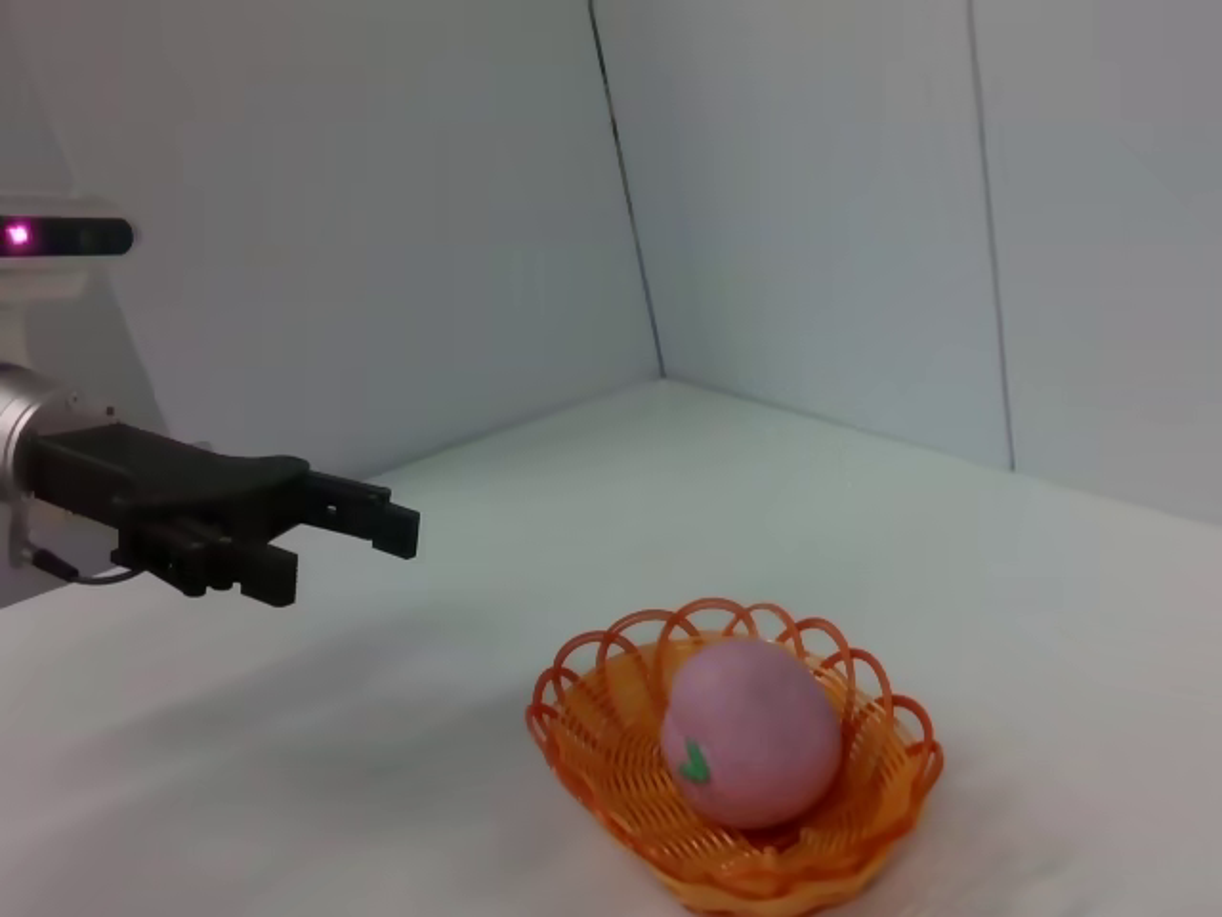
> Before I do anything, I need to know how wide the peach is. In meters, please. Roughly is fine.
0.06 meters
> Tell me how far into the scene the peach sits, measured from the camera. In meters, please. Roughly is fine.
0.39 meters
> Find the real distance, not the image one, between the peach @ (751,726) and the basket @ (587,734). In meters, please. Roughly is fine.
0.10 meters
